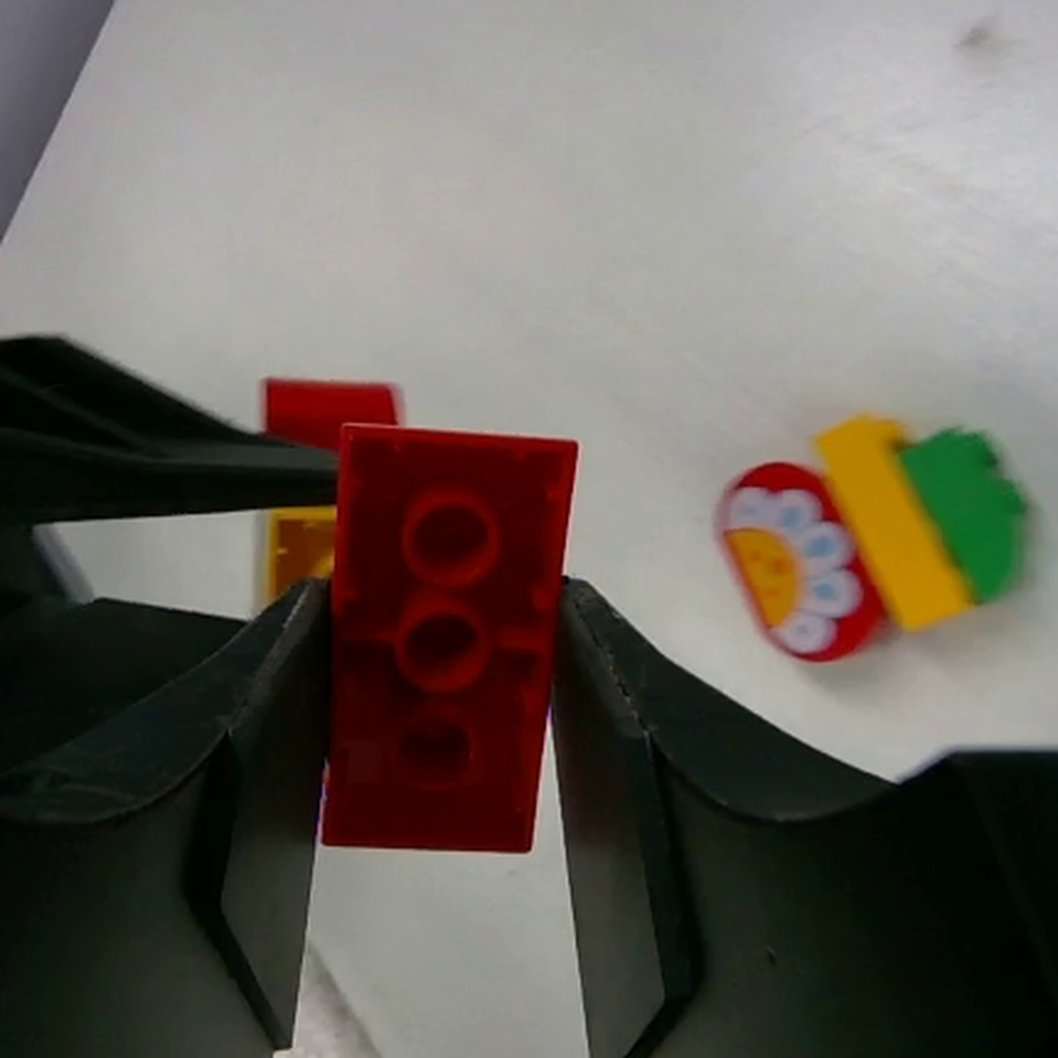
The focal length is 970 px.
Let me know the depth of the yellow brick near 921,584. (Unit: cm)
27.1 centimetres
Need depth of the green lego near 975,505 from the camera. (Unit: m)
0.266 metres
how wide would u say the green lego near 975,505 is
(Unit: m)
0.022 metres
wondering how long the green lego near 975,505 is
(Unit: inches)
1.8 inches
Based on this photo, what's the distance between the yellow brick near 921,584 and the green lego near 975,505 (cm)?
2.6 centimetres
